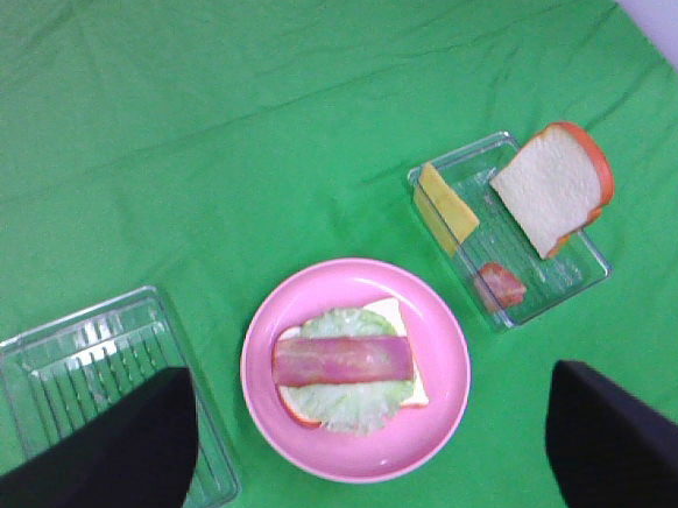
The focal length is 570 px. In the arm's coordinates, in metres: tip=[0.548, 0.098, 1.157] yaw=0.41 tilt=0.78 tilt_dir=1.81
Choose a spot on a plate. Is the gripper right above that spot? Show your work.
Plate: pixel (379, 456)
Where the gripper would land: (278, 474)
Offset right in the picture ≈ 0.086 m
Offset up in the picture ≈ 0.015 m
Picture right, in the arm's axes = (cos(yaw), sin(yaw)) = (cos(0.41), sin(0.41)) = (0.917, 0.399)
Picture up, in the arm's axes = (-sin(yaw), cos(yaw)) = (-0.399, 0.917)
Move = offset right * picture right + offset up * picture up = 0.086 * (0.917, 0.399) + 0.015 * (-0.399, 0.917) = (0.073, 0.048) m
New position = tip + move = (0.548, 0.098) + (0.073, 0.048) = (0.621, 0.146) m
Distance to move = sqrt(0.073^2 + 0.048^2) = 0.087 m
Lined up (within 0.02 m)? 0.087 >= 0.02, so no
